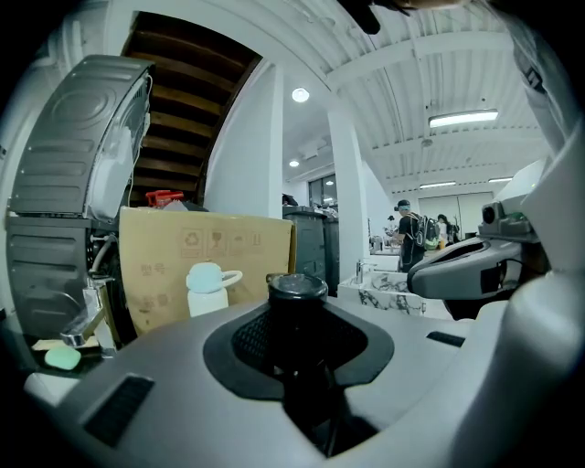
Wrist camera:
Estimate depth: pixel (x=171, y=239). I need it in centimeters. Leave out the unit. Answer: 24.5
Estimate the distance from the camera to pixel (x=361, y=128). I need it in centimeters. Leave out the unit. Answer: 188.2
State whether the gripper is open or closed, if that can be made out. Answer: It isn't clear from this view whether the gripper is open or closed.
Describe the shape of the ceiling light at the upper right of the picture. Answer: Long, thin rectangle
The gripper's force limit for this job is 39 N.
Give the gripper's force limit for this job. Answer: The gripper's force limit is 39 N.
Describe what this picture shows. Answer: A wide-angle view of a white-walled indoor space shows a cardboard box, a white bottle-like container with a pale green top, stacked grey machines on the left, grey robot-like parts up close, and a person wearing a cap and backpack in the background.
